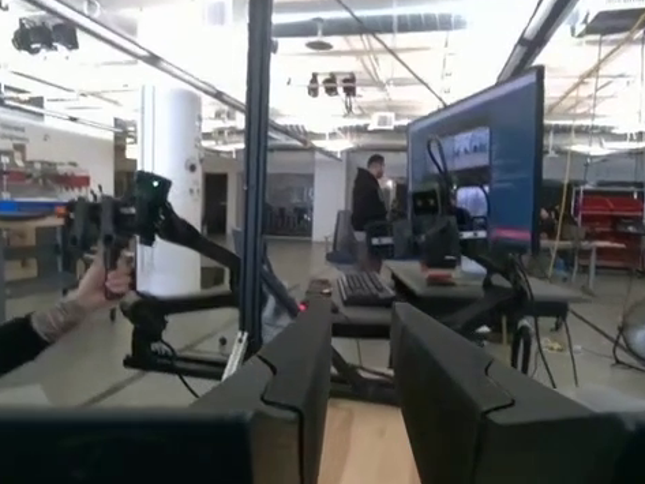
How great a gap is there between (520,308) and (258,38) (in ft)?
2.447

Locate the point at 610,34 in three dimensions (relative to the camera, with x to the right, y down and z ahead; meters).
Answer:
(2.358, -1.699, 3.655)

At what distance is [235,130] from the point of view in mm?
4808

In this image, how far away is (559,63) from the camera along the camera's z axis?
418.4 centimetres

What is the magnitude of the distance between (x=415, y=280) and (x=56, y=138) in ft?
15.486

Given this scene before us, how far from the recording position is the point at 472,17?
333.4 centimetres

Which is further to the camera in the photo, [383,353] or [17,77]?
[17,77]

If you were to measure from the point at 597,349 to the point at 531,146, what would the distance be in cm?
360.2

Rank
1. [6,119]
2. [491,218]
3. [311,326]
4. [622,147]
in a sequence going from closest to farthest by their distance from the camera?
[311,326]
[491,218]
[6,119]
[622,147]

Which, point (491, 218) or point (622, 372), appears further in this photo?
point (622, 372)

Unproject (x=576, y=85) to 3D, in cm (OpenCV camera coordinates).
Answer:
(253.1, -156.4, 444.9)

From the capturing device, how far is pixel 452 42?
12.336 feet

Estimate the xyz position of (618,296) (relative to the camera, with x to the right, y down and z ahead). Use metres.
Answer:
(3.199, 0.592, 4.811)

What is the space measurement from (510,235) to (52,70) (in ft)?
16.497

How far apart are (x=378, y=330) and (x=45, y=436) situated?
114.4cm

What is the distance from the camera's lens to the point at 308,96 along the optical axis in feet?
16.694

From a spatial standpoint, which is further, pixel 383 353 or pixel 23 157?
pixel 23 157

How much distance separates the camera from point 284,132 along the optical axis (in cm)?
512.9

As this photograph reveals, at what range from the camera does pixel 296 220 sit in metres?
5.202

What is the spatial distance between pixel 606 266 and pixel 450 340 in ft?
19.268

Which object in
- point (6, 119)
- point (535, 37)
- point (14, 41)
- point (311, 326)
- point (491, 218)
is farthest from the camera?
point (6, 119)

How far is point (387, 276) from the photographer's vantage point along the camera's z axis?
1.541 metres

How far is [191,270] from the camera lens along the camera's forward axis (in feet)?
13.465
